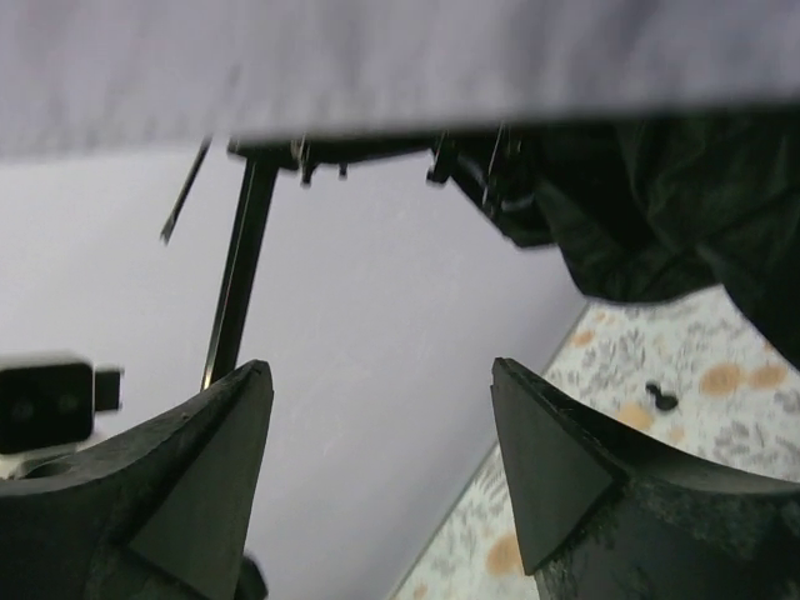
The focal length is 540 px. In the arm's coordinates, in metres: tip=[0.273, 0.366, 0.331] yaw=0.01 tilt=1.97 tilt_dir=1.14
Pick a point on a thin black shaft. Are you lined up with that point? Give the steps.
Thin black shaft: at (239, 265)
Going straight down, the gripper lands: below the picture
Offset right in the picture ≈ -0.007 m
Offset up in the picture ≈ 0.009 m
Picture right, in the arm's axes = (cos(yaw), sin(yaw)) = (cos(0.01), sin(0.01)) = (1.000, 0.010)
Picture up, in the arm's axes = (-sin(yaw), cos(yaw)) = (-0.010, 1.000)
Move = offset right × picture right + offset up × picture up = -0.007 × (1.000, 0.010) + 0.009 × (-0.010, 1.000) = (-0.007, 0.009) m
Target = tip + move = (0.273, 0.366) + (-0.007, 0.009) = (0.266, 0.375) m
Distance to move = √((-0.007)² + 0.009²) = 0.011 m
Lined up (within 0.02 m)? 0.011 < 0.02, so yes
